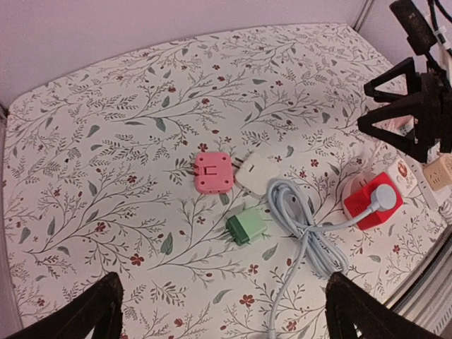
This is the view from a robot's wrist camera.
1. Is the red cube socket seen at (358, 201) neither right of the centre nor in the exact middle of the photo?
no
2. In the camera image, is it false that the red cube socket isn't on the pink adapter's left?
no
3. If a waterline drawn on the image rose steadily from its bottom edge, which of the pink adapter or the green plug would it reach first?
the green plug
